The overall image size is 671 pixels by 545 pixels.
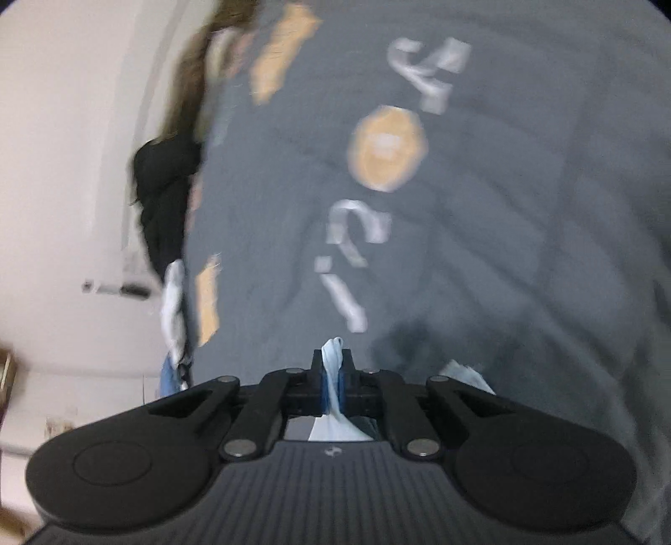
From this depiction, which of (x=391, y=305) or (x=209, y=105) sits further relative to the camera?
(x=209, y=105)

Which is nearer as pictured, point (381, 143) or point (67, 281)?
point (381, 143)

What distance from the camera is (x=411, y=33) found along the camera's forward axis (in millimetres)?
177

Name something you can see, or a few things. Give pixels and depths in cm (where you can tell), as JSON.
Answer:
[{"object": "pale wall", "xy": [63, 167]}, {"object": "shirt", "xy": [333, 350]}, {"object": "black garment", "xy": [164, 201], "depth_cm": 108.1}]

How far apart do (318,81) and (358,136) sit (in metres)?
0.139

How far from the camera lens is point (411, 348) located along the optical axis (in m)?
0.169

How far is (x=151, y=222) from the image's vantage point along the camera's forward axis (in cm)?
114.4

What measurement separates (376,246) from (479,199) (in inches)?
3.12

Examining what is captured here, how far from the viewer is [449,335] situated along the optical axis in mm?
149

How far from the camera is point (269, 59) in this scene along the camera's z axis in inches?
20.19

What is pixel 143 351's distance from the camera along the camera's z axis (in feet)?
6.293

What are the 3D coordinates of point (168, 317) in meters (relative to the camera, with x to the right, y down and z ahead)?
(-0.449, 0.096, 0.779)

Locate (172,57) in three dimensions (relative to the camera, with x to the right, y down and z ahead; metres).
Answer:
(-0.714, -1.015, 1.001)

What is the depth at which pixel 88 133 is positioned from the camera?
41.03 inches

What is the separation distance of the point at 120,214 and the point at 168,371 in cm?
86.7

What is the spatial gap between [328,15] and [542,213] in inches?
15.34

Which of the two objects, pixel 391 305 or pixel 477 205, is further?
pixel 391 305

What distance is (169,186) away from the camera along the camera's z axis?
105.8 centimetres
